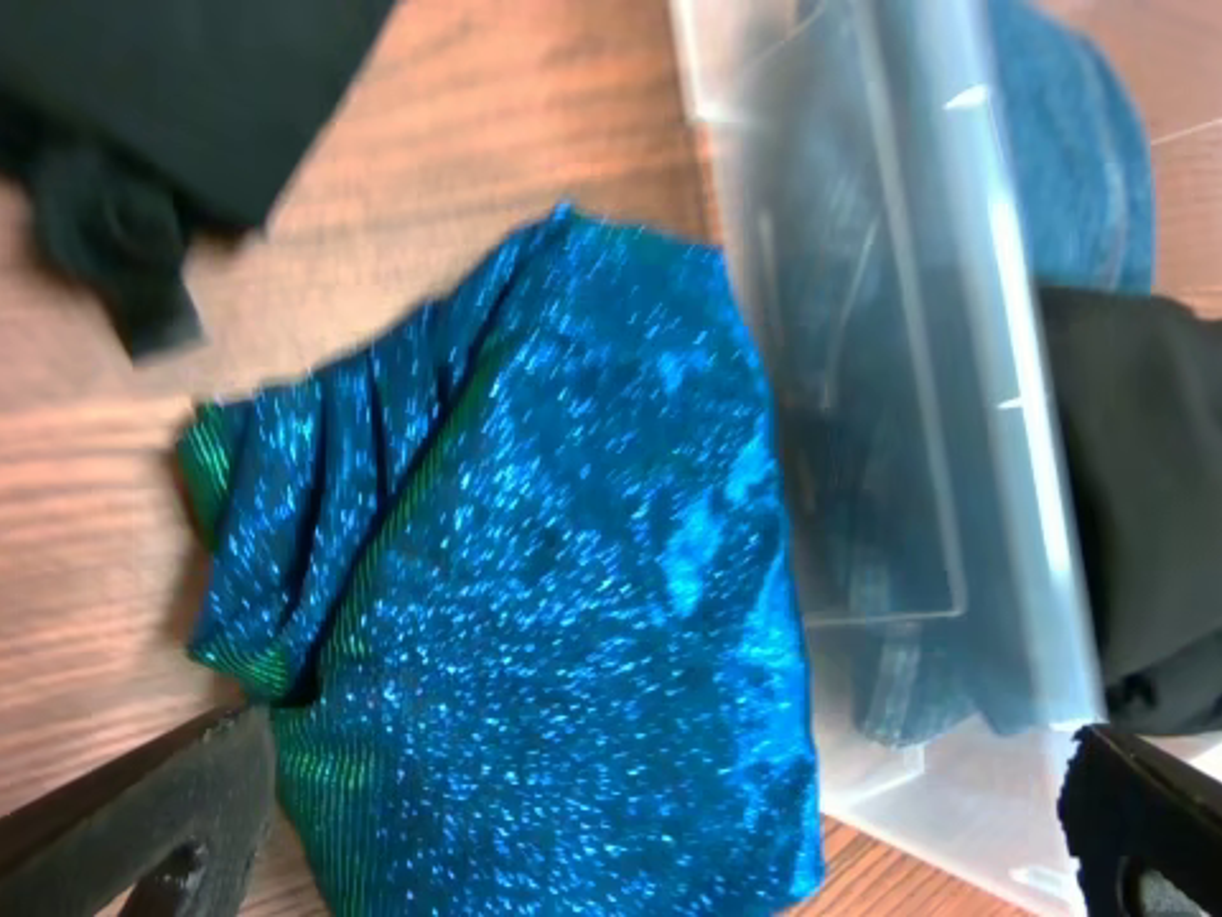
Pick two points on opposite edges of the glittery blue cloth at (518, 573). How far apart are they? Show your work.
Actual size ≈ 13.9 cm
Edges: (208, 600), (786, 550)
Apparent size = √((786 − 208)² + (600 − 550)²) = 580 px
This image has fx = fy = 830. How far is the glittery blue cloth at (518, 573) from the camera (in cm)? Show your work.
Depth = focal length × actual size / apparent size = 830 × 13.9 / 580 = 19.9 cm
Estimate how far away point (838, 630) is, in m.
0.287
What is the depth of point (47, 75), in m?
0.184
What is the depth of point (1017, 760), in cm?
22.2
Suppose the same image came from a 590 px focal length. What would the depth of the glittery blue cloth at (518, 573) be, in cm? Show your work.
Depth = focal length × actual size / apparent size = 590 × 13.9 / 580 = 14.1 cm
